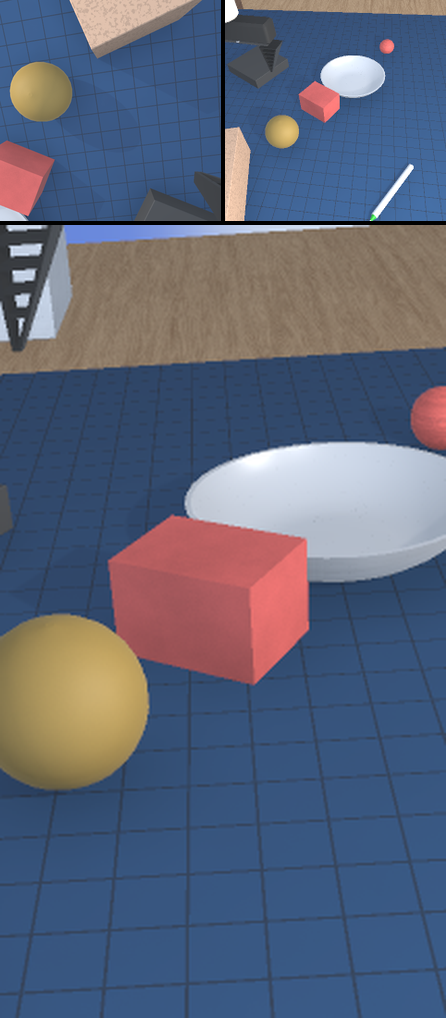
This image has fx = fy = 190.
Question: The ball located at 41,91 — depth? No need to be exact.
Answer: 0.18 meters

Question: The spot at 167,141 — depth? No need to be exact.
Answer: 0.26 meters

Question: The block located at 13,177 — depth? No need to be exact.
Answer: 0.21 meters

Question: The spot at 187,136 — depth? No need to be exact.
Answer: 0.25 meters

Question: The spot at 2,144 — depth? No need to be exact.
Answer: 0.24 meters

Question: The spot at 123,66 — depth? No need to be exact.
Answer: 0.24 meters

